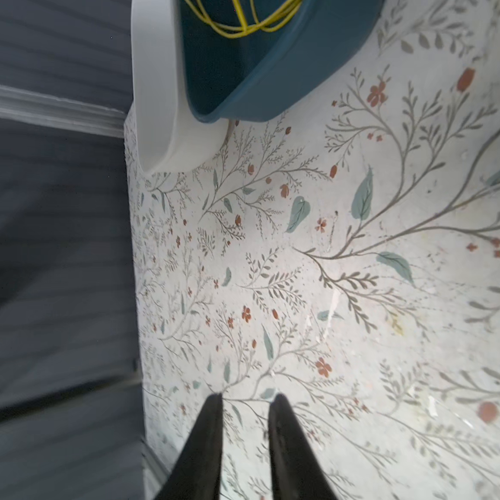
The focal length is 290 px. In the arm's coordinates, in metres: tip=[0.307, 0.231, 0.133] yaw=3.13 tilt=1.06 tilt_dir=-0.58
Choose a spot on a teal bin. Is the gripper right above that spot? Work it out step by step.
Teal bin: at (286, 57)
Where the gripper would land: (423, 343)
Error right in the image: about -0.041 m
Error up in the image: about 0.152 m
Image right, in the arm's axes = (cos(yaw), sin(yaw)) = (cos(3.13), sin(3.13)) = (-1.000, 0.012)
Image up, in the arm's axes = (-sin(yaw), cos(yaw)) = (-0.012, -1.000)
Move = error right * image right + error up * image up = -0.041 * (-1.000, 0.012) + 0.152 * (-0.012, -1.000) = (0.039, -0.152) m
Target = tip + move = (0.307, 0.231) + (0.039, -0.152) = (0.346, 0.079) m
Distance to move = sqrt(0.039^2 + (-0.152)^2) = 0.157 m
Lined up (within 0.02 m)? 0.157 >= 0.02, so no
